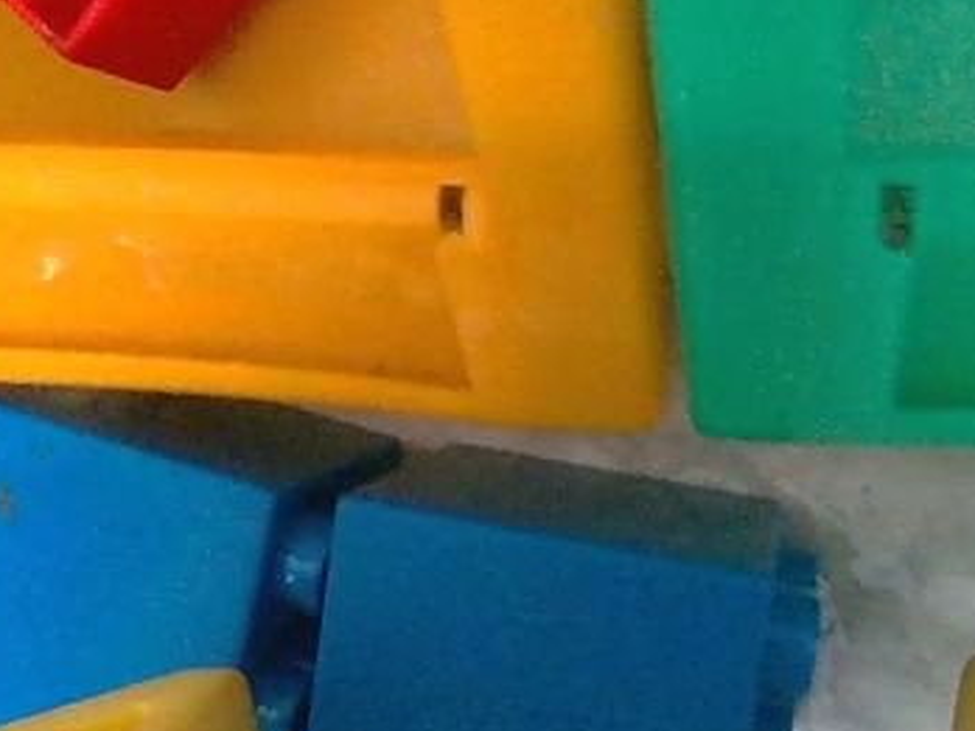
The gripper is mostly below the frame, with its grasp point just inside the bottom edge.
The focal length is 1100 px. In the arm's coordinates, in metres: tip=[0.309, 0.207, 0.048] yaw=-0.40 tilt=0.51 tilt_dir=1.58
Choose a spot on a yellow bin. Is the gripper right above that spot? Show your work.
Yellow bin: pixel (508, 51)
Spot straight below the gripper: (607, 717)
Gap right in the image ≈ 0.002 m
Gap up in the image ≈ 0.049 m
Image right, in the arm's axes = (cos(yaw), sin(yaw)) = (cos(-0.40), sin(-0.40)) = (0.921, -0.389)
Image up, in the arm's axes = (-sin(yaw), cos(yaw)) = (0.389, 0.921)
Move = gap right × image right + gap up × image up = 0.002 × (0.921, -0.389) + 0.049 × (0.389, 0.921) = (0.021, 0.044) m
Target = tip + move = (0.309, 0.207) + (0.021, 0.044) = (0.330, 0.251) m
Length of the move = √(0.021² + 0.044²) = 0.049 m
Lined up (within 0.02 m)? 0.049 ≥ 0.02, so no
